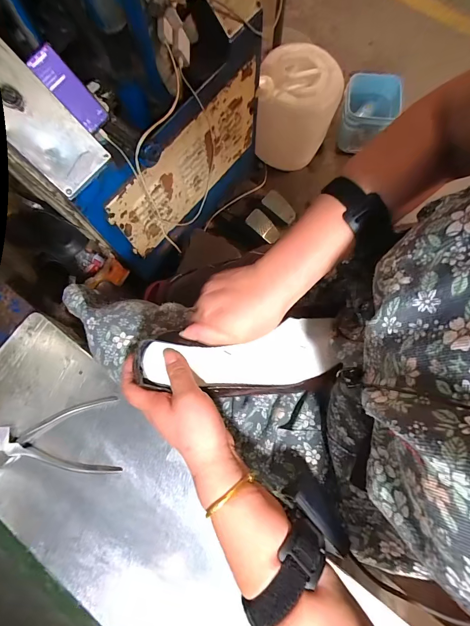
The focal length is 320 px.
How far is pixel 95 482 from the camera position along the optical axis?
41.4 cm

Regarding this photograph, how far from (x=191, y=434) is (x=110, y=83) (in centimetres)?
87.5

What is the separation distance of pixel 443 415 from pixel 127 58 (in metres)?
0.855

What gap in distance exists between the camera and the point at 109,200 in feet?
2.396

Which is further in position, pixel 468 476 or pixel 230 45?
pixel 230 45

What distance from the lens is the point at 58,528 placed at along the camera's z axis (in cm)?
40.1

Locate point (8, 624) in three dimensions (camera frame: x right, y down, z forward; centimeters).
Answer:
(-29.4, 40.4, 41.4)

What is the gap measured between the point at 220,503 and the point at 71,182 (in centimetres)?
64.7

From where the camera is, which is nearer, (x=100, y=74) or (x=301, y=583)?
(x=301, y=583)

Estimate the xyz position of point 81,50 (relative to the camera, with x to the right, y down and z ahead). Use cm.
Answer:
(-37.1, -63.4, 77.1)

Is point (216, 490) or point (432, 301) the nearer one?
point (432, 301)

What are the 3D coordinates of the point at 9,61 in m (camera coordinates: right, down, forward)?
(-0.389, -0.435, 0.551)

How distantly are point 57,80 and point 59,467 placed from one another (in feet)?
2.314

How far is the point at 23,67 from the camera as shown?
563mm

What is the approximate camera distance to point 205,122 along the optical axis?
32.28 inches

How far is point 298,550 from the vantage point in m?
0.253

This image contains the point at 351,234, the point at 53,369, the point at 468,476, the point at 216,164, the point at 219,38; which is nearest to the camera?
the point at 468,476

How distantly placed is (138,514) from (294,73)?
131.2cm

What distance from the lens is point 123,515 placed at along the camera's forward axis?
0.409m

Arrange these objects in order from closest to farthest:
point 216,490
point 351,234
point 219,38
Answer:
point 216,490 < point 351,234 < point 219,38

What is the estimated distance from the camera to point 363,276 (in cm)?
33.2

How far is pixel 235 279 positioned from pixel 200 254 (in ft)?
2.825

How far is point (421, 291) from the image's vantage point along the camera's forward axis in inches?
7.68
